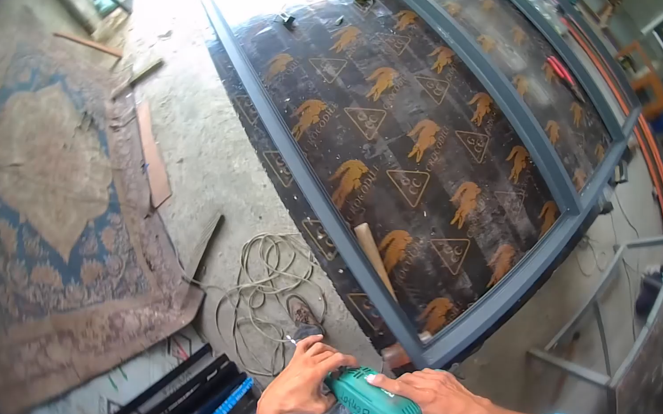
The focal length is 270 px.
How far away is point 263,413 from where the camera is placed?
27.5 centimetres

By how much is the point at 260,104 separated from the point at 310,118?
0.129m

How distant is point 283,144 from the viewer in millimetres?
450

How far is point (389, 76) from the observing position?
57.3 centimetres

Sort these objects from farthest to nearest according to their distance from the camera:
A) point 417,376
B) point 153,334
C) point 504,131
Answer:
point 153,334
point 504,131
point 417,376

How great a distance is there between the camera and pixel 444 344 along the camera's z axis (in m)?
0.412

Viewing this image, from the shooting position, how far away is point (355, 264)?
16.52 inches

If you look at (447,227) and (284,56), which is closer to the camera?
(447,227)

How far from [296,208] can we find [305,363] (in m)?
0.298

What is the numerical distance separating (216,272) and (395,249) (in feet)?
3.468

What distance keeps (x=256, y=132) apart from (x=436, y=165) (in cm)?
39.3

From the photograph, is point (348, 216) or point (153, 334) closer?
point (348, 216)

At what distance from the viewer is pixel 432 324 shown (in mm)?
493

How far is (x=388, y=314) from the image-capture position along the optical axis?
40.4 cm

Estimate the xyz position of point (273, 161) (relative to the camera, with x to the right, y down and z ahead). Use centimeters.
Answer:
(-12.1, -9.3, 54.6)

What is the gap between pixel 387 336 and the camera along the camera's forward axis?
1.627ft

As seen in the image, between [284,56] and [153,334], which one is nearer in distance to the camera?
[284,56]

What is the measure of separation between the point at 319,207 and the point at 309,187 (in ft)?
0.125

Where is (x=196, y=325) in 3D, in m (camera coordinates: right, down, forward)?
(-0.735, 0.622, 1.222)

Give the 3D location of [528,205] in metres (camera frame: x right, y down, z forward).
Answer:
(0.470, -0.003, 0.528)

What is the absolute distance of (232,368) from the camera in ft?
3.854

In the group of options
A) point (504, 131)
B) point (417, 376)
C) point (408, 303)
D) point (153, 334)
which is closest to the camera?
point (417, 376)

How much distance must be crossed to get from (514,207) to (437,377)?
43.3cm
